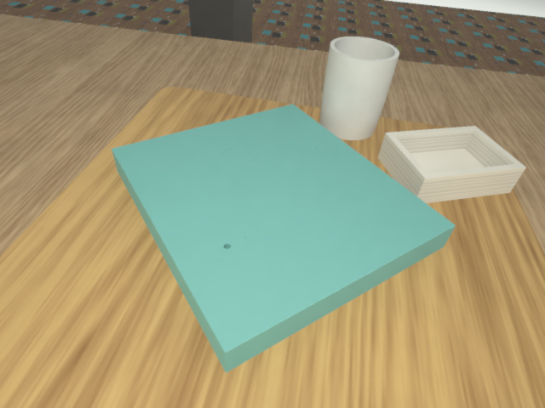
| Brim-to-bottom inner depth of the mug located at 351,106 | 0.09 m |
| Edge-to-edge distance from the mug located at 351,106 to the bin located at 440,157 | 0.03 m |
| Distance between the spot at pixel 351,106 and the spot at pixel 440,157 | 0.11 m |
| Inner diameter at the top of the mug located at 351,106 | 0.06 m |
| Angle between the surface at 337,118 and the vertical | 3° |
